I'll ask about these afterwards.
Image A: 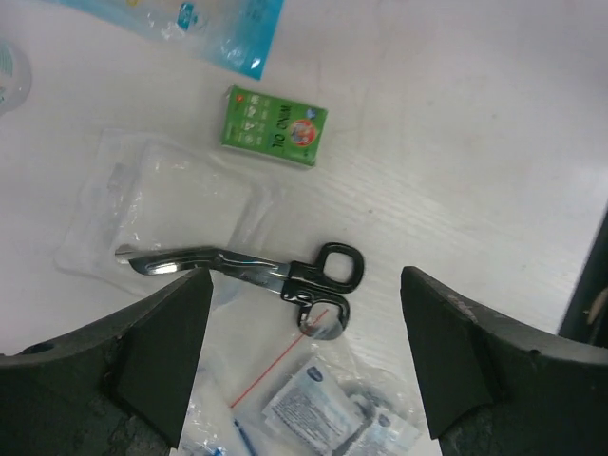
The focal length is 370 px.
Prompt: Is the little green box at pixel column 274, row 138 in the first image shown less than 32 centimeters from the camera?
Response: Yes

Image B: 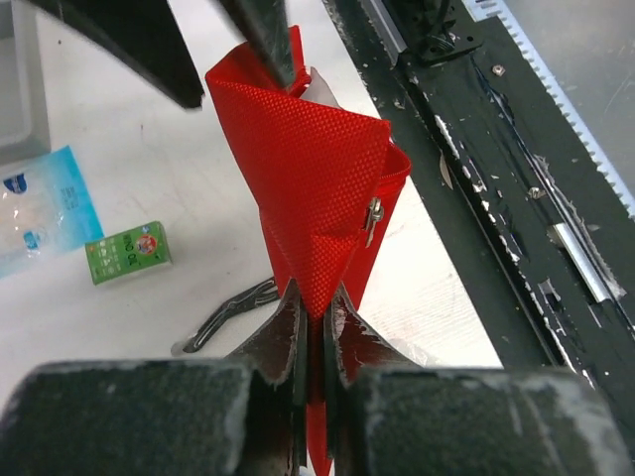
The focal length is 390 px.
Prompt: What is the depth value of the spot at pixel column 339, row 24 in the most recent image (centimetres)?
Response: 40 centimeters

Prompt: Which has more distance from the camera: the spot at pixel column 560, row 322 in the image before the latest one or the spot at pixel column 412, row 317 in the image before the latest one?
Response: The spot at pixel column 560, row 322 in the image before the latest one

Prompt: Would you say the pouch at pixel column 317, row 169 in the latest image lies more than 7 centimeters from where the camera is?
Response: Yes

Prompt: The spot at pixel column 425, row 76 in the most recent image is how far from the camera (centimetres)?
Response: 37 centimeters

